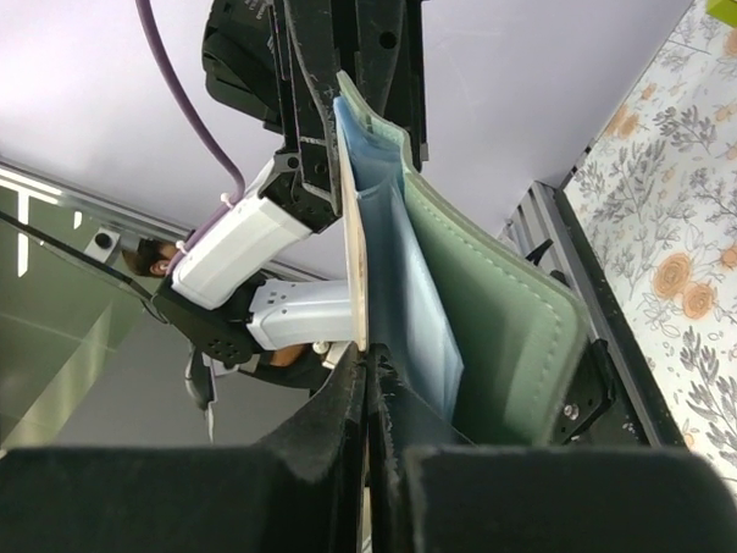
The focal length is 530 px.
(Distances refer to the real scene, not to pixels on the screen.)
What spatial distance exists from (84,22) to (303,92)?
0.60m

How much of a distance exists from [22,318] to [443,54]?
361.5cm

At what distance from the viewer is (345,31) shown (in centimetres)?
23.2

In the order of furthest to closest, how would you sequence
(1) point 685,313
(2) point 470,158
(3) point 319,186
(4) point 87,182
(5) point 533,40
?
(4) point 87,182, (2) point 470,158, (5) point 533,40, (1) point 685,313, (3) point 319,186

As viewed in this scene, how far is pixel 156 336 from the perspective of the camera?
2.53m

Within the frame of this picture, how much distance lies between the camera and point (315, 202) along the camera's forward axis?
39.6 cm

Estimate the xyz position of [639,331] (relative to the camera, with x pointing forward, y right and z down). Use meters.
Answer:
(0.435, 0.226, 0.046)

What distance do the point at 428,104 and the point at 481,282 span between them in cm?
63.8

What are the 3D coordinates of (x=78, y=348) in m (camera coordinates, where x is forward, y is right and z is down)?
(3.507, -1.937, 0.482)

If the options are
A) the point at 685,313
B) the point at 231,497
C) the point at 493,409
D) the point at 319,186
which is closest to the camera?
the point at 231,497

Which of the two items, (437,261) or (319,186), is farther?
(319,186)

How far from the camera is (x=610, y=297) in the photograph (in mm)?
491

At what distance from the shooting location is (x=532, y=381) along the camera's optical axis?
108 millimetres

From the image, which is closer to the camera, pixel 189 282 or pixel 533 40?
pixel 189 282

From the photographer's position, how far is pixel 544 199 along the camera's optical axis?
0.71 meters

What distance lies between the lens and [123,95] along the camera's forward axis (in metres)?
0.73

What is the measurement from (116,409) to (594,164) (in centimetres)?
227.2

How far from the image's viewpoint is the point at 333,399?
99 millimetres

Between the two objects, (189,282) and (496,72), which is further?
(496,72)

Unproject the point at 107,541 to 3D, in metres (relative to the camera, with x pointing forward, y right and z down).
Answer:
(0.030, -0.015, 0.015)

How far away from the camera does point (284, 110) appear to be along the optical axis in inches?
10.73

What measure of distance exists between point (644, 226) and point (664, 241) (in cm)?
3.6

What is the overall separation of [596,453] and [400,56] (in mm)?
242
